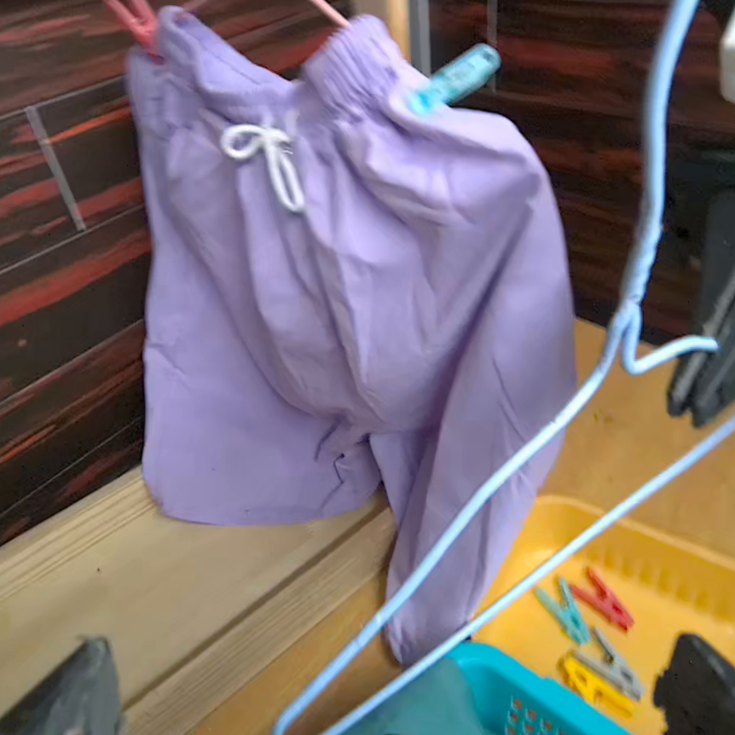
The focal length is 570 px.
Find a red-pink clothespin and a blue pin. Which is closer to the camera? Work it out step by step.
Red-pink clothespin: at (602, 597), depth ≈ 49.7 cm
Blue pin: at (460, 78), depth ≈ 32.6 cm
Compare the depths: 32.6 < 49.7
Closer: blue pin
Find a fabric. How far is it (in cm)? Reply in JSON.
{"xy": [357, 326], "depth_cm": 39.8}
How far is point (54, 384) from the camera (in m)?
0.587
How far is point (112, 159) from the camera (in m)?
0.553
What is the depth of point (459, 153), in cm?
31.6
